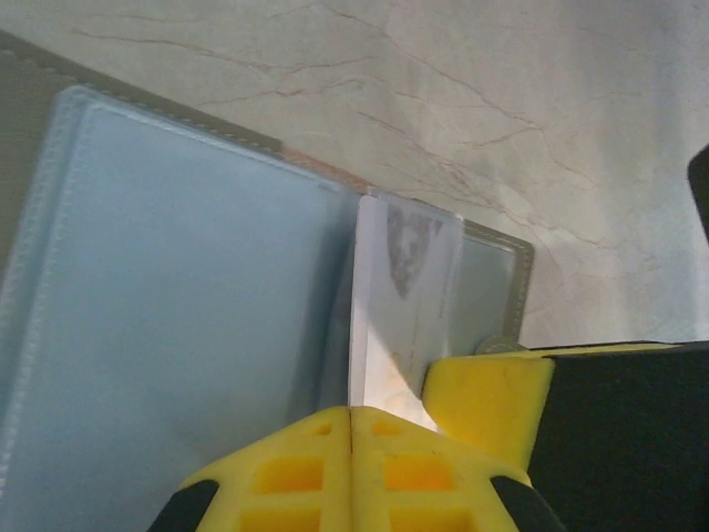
For the surface at <400, 248> versus the surface at <370, 415>, the deeper object is the surface at <400, 248>.
The actual distance between the surface at <203, 130> and the surface at <155, 476> is close to 7.6 centimetres.
Given the surface at <559, 307> and the surface at <155, 476>, the farther one from the lens is the surface at <559, 307>.
